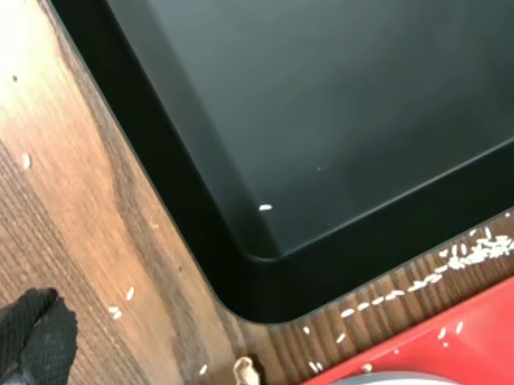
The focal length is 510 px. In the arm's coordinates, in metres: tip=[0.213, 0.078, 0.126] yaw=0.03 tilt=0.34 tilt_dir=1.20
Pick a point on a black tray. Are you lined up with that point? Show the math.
Black tray: pixel (333, 14)
Spot straight below the gripper: (269, 169)
Error right in the image ~ 0.028 m
Error up in the image ~ 0.069 m
Image right, in the arm's axes = (cos(yaw), sin(yaw)) = (cos(0.03), sin(0.03)) = (1.000, 0.030)
Image up, in the arm's axes = (-sin(yaw), cos(yaw)) = (-0.030, 1.000)
Move = error right * image right + error up * image up = 0.028 * (1.000, 0.030) + 0.069 * (-0.030, 1.000) = (0.026, 0.070) m
Target = tip + move = (0.213, 0.078) + (0.026, 0.070) = (0.239, 0.148) m
Distance to move = sqrt(0.026**2 + 0.070**2) = 0.075 m
Lined up (within 0.02 m)? 0.075 >= 0.02, so no
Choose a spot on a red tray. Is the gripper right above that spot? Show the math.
Red tray: pixel (494, 356)
Spot straight below the gripper: (269, 169)
Error right in the image ~ 0.117 m
Error up in the image ~ -0.103 m
Image right, in the arm's axes = (cos(yaw), sin(yaw)) = (cos(0.03), sin(0.03)) = (1.000, 0.030)
Image up, in the arm's axes = (-sin(yaw), cos(yaw)) = (-0.030, 1.000)
Move = error right * image right + error up * image up = 0.117 * (1.000, 0.030) + (-0.103) * (-0.030, 1.000) = (0.120, -0.099) m
Target = tip + move = (0.213, 0.078) + (0.120, -0.099) = (0.333, -0.021) m
Distance to move = sqrt(0.120**2 + (-0.099)**2) = 0.156 m
Lined up (within 0.02 m)? 0.156 >= 0.02, so no
